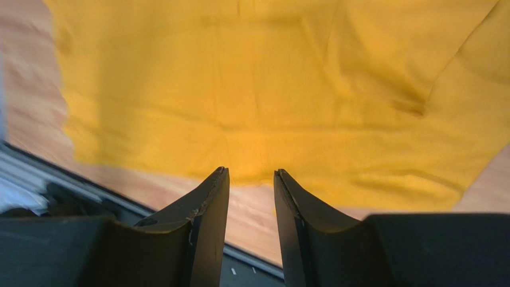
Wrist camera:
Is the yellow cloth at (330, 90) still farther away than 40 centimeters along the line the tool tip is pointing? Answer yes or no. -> No.
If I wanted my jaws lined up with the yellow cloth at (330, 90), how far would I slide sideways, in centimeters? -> Right: 9.2 centimeters.
